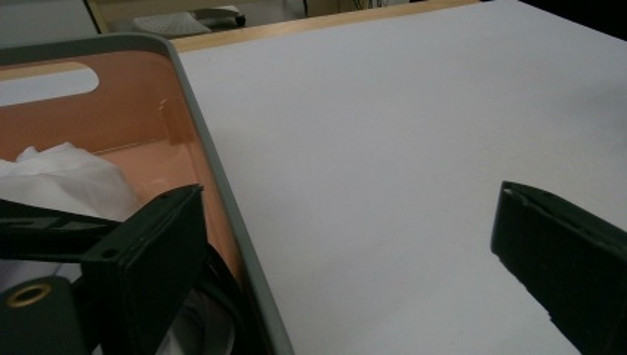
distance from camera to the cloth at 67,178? Approx. 0.15 m.
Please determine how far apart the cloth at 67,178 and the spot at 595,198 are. Approx. 0.35 m.
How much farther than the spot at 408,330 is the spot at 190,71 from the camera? Approx. 0.19 m.
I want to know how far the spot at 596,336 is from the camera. Approx. 0.06 m.
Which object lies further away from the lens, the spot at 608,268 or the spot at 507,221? The spot at 507,221.
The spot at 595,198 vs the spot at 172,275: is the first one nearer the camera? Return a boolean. False
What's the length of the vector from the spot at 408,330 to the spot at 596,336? Approx. 0.12 m.
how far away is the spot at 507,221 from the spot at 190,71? Approx. 0.36 m.
